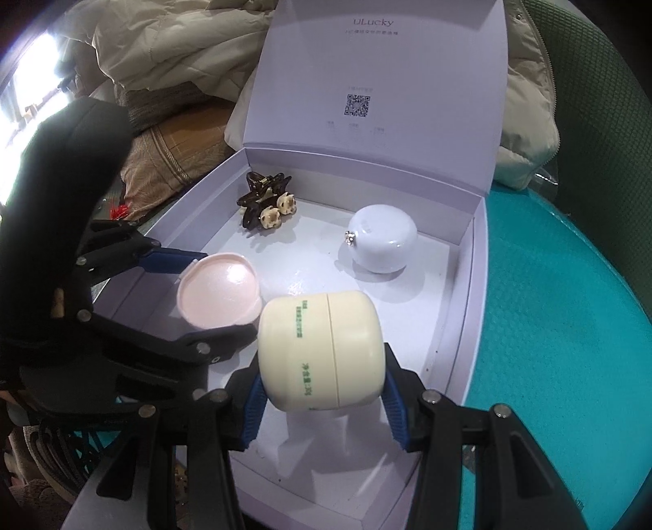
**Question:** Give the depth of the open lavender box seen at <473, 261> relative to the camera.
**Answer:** 14 cm.

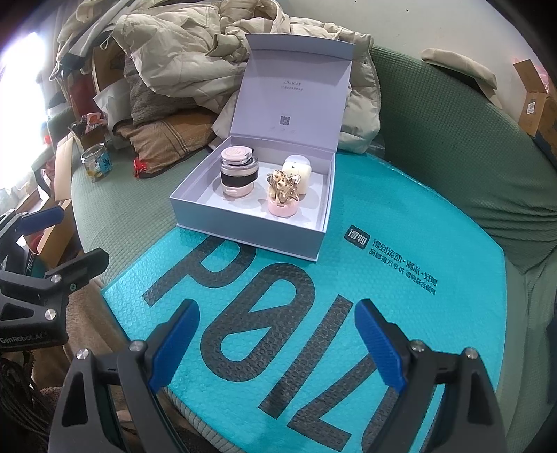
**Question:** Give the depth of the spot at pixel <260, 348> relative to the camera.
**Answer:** 22 cm.

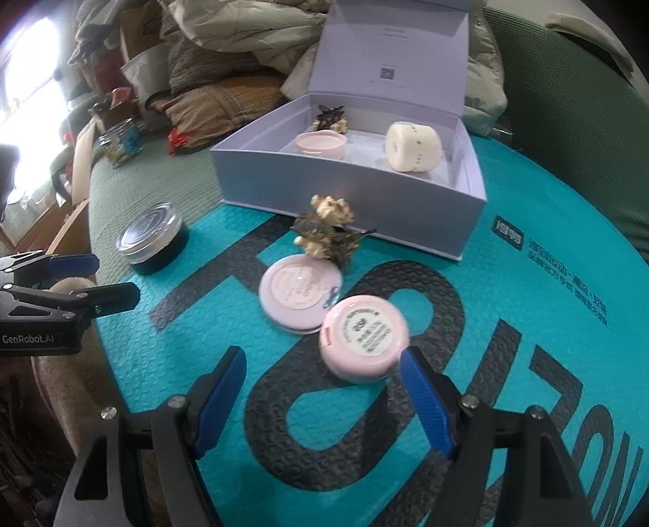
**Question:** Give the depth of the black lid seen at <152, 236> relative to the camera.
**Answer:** 17 cm.

